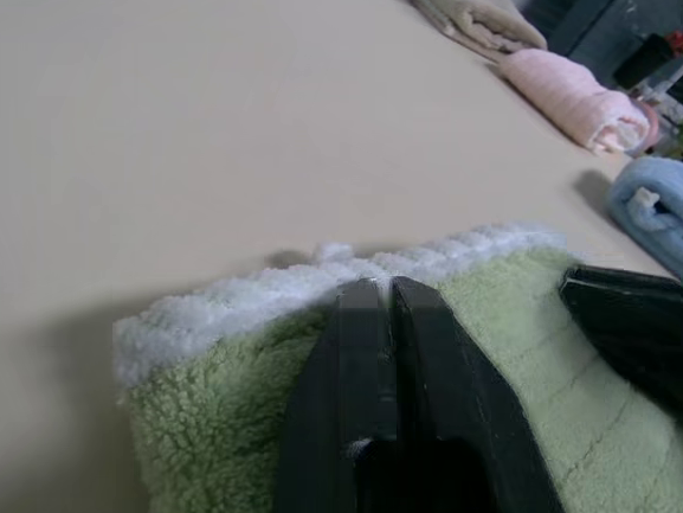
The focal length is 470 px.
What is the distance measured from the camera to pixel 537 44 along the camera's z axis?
55.8cm

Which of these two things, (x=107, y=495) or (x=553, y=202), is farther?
(x=553, y=202)

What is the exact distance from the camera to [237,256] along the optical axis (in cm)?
11.5

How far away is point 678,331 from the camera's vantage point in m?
0.134

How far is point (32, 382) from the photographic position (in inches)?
2.84

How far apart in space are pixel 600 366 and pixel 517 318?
3.2 cm

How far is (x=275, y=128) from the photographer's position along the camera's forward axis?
0.170 meters

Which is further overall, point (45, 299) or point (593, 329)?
point (593, 329)

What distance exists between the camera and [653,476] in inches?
4.55

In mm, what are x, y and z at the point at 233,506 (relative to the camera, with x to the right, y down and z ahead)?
(-15, 34, 64)

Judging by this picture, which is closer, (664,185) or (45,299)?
(45,299)

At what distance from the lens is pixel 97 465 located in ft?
0.219

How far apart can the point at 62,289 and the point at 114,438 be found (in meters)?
0.032

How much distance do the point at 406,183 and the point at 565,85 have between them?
373 millimetres

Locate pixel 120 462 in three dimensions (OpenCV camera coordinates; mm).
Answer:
(-32, 30, 67)

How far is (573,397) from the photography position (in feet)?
0.399

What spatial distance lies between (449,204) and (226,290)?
0.139m

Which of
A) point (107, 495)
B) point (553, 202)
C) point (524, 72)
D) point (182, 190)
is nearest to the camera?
point (107, 495)

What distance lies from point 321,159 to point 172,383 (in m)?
0.117

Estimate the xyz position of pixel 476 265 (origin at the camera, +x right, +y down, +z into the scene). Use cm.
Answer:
(4.0, 0.3, 13.7)

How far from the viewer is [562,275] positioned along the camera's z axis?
0.513 feet

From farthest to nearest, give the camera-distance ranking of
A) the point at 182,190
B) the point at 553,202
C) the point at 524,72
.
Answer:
1. the point at 524,72
2. the point at 553,202
3. the point at 182,190
